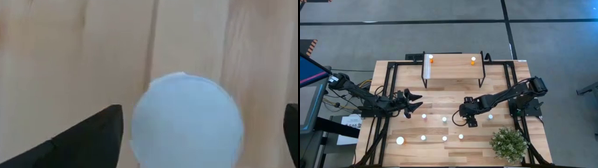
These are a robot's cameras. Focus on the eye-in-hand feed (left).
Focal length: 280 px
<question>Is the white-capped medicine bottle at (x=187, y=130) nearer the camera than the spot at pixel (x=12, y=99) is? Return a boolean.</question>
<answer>true</answer>
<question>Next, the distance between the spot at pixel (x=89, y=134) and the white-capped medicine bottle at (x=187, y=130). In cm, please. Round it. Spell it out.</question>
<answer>four centimetres</answer>
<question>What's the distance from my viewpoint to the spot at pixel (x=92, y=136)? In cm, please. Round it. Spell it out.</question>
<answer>eight centimetres</answer>
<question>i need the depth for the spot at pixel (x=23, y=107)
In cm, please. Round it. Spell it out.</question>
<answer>eighteen centimetres</answer>
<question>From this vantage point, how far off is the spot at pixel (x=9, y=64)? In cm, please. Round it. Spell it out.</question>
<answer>eighteen centimetres</answer>
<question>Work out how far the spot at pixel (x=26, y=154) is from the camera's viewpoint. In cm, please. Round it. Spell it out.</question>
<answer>seven centimetres</answer>
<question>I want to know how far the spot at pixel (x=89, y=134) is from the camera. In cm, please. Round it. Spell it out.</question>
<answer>eight centimetres</answer>
